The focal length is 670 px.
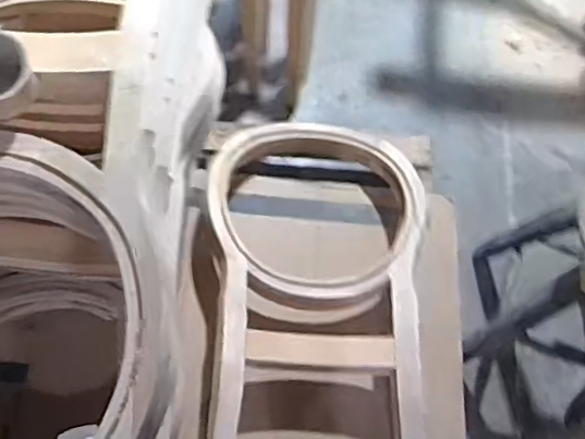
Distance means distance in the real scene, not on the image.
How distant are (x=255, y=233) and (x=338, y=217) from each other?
9.17 inches

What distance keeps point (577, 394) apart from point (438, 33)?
1034 mm

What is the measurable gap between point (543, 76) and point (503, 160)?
0.32m

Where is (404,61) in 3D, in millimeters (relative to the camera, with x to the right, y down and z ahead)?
(286, -409, 1843)

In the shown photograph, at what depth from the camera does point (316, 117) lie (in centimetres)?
177.1

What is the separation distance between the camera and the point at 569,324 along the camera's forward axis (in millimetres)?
1622

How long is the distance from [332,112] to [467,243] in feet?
1.58

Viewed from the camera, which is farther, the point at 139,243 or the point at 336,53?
the point at 336,53

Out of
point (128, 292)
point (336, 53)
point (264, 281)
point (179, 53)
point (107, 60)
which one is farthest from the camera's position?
point (336, 53)

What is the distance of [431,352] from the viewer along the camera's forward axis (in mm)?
1424

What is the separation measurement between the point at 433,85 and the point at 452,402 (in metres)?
0.84

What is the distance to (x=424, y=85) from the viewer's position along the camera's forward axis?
6.000ft

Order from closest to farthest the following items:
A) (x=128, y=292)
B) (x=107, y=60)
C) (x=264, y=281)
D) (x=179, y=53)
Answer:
(x=128, y=292) → (x=107, y=60) → (x=179, y=53) → (x=264, y=281)

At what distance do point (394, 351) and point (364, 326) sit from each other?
0.284 ft

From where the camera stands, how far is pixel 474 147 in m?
1.80

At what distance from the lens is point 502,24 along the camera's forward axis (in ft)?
6.39

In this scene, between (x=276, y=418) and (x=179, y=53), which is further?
(x=276, y=418)

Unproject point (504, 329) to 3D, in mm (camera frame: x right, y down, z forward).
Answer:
(423, 226, 1391)

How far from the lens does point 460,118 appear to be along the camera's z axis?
5.942 feet

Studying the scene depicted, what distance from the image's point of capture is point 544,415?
1.54 m

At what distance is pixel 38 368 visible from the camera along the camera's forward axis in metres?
1.49

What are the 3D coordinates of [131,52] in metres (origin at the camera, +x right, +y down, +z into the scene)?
(-0.184, -0.186, 0.763)

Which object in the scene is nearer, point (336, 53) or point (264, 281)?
point (264, 281)
